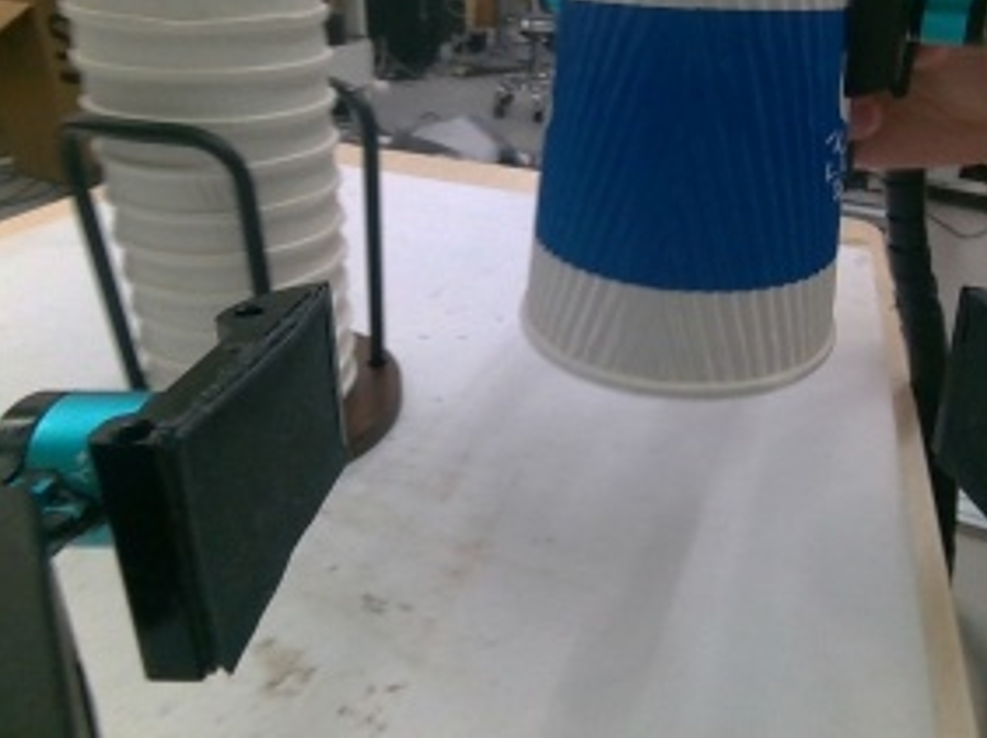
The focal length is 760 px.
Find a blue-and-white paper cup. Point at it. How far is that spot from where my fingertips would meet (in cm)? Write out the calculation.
Where the fingertips would meet: at (641, 359), depth ≈ 11.2 cm
Blue-and-white paper cup: at (698, 138), depth ≈ 14.1 cm
Forward = object depth - fingertip depth = 14.1 - 11.2 = 2.9 cm
Right of the fingertips ≈ 1.3 cm
Down from the fingertips ≈ -3.9 cm
Straight-line distance = √(forward² + right² + down²) = √(2.9² + 1.3² + (-3.9)²) = 5.0 cm
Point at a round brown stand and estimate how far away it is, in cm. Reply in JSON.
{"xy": [372, 403], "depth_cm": 30.4}
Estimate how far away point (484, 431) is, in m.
0.309
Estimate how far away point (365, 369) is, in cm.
32.5
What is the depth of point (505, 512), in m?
0.269
